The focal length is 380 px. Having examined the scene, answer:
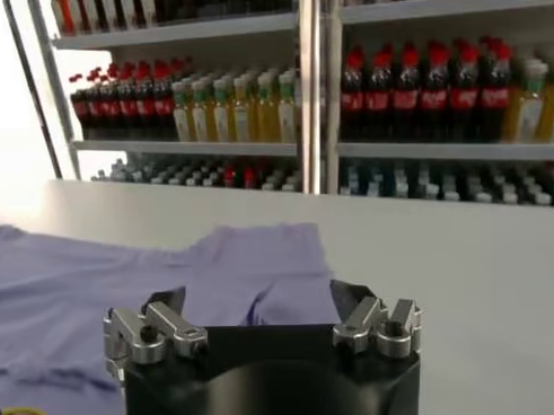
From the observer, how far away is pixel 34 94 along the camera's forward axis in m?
1.24

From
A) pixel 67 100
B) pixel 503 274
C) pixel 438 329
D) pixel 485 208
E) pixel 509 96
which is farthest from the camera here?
pixel 67 100

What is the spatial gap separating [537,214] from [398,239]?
0.677ft

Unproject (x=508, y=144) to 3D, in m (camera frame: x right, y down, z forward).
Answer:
(0.593, -0.161, 1.005)

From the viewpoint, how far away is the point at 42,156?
233.9 centimetres

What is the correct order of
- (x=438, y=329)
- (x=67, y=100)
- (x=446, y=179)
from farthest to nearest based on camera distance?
(x=67, y=100)
(x=446, y=179)
(x=438, y=329)

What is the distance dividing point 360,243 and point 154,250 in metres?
0.28

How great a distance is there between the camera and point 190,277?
1.476ft

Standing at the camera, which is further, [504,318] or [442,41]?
[442,41]

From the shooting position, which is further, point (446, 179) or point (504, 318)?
point (446, 179)

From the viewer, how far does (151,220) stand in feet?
1.95

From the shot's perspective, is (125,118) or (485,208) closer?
(485,208)

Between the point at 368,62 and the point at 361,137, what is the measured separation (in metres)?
0.20

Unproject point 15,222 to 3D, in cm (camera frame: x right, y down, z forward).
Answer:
(-45.6, 2.6, 61.6)

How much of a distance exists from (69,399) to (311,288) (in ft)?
0.85

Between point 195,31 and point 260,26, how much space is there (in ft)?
0.65

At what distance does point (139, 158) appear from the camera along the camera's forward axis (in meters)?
1.60

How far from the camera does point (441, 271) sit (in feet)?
1.45

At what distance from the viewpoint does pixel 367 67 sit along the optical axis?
3.508 ft

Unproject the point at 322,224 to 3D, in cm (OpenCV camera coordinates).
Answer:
(6.5, 2.6, 55.3)

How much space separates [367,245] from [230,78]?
0.90 metres

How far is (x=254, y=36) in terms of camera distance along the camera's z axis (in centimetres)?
134.4

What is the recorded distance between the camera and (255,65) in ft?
4.53
